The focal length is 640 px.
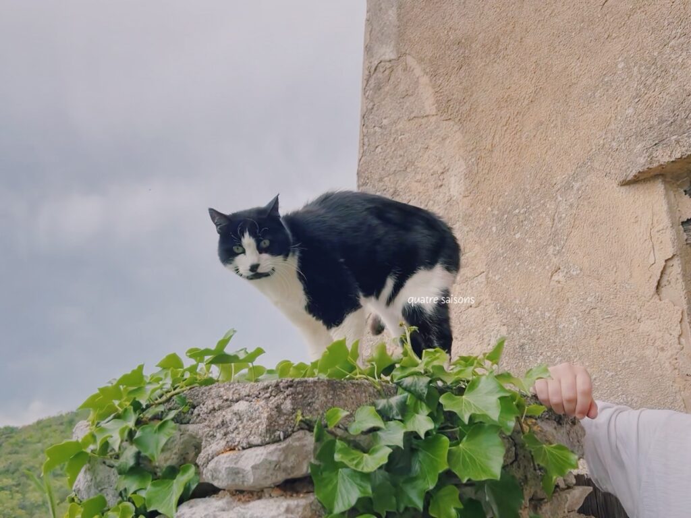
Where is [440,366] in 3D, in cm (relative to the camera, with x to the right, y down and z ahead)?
(11, 12, 71)

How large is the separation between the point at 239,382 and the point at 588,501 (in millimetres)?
669

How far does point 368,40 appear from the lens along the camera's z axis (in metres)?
1.74

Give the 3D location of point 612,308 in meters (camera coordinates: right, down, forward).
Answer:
(0.57, 0.11, 1.38)

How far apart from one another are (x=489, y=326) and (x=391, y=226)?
1.40 feet

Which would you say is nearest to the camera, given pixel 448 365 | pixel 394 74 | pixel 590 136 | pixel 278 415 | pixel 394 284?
pixel 278 415

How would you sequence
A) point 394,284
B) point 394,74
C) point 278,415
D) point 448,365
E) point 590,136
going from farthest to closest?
point 394,74
point 590,136
point 394,284
point 448,365
point 278,415

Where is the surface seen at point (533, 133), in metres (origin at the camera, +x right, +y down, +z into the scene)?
(0.45, -0.30, 1.52)

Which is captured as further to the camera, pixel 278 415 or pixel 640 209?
pixel 640 209

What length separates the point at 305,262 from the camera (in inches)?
47.2

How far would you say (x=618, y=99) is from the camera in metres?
1.42

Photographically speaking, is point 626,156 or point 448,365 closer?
point 448,365

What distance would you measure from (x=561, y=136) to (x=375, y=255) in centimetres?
59

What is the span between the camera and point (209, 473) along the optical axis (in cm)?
62

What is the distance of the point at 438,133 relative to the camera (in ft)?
5.34

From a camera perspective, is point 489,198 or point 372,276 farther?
point 489,198

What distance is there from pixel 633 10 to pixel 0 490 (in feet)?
5.67

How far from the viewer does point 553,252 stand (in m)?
1.46

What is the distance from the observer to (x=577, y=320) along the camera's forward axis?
1.41 metres

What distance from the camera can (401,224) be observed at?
4.11 feet

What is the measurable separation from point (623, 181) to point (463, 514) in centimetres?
98

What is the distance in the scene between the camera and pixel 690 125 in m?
1.31

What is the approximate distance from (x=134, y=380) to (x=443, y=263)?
674 mm
